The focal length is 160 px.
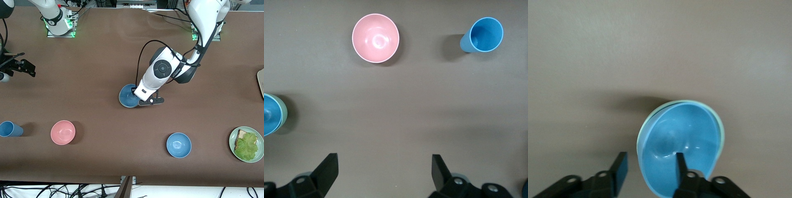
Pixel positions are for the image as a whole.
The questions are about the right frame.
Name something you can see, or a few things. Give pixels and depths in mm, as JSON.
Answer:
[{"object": "blue bowl", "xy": [682, 144], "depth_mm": 272}, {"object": "green bowl", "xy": [720, 123], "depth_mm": 252}]

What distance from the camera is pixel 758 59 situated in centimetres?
29.1

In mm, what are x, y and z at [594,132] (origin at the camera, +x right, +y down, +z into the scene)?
(-111, 53, 266)

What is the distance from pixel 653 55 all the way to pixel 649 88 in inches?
2.14

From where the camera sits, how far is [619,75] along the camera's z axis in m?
0.25

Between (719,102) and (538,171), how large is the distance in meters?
0.33

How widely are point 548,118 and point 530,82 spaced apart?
6.0 cm

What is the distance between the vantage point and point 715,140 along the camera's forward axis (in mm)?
242

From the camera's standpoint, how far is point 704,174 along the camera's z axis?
24.3 centimetres

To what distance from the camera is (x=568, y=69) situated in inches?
9.39

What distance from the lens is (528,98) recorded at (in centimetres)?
23.7

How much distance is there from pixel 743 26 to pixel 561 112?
13.13 inches

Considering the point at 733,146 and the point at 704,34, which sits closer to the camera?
the point at 704,34

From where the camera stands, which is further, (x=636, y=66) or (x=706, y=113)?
(x=636, y=66)

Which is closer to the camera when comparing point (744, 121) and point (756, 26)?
point (756, 26)

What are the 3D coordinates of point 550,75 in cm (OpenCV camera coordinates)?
(-16.5, -3.8, 23.6)

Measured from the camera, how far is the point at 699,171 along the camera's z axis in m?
0.14

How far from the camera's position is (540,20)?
219 mm
